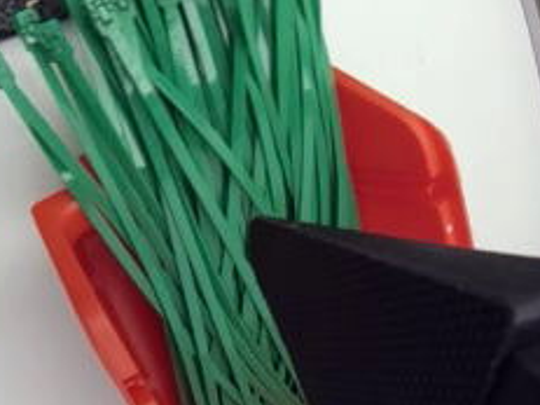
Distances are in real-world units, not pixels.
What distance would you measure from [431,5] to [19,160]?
0.294 meters

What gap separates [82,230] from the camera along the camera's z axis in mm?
197

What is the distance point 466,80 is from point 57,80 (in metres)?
0.312

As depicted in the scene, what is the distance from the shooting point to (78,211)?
0.618 feet

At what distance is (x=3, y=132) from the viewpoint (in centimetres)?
23.0

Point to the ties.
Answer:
(185, 97)

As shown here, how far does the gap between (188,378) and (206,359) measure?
0.057 feet

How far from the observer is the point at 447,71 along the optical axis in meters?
0.369

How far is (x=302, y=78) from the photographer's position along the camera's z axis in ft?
0.683

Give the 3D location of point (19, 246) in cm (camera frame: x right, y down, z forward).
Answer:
(-12.1, 2.5, 24.2)

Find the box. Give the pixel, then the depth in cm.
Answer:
(396, 174), 22.2 cm

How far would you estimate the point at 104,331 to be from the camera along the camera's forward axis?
15.6cm

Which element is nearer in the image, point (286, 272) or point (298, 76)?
point (286, 272)

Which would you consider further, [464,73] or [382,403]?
[464,73]

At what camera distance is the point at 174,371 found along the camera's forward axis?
25.3cm

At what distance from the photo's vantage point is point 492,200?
0.413 m

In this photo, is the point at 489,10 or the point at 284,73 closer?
the point at 284,73

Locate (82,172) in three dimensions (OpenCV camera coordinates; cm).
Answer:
(-6.7, -1.0, 18.3)

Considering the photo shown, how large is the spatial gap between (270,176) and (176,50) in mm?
63
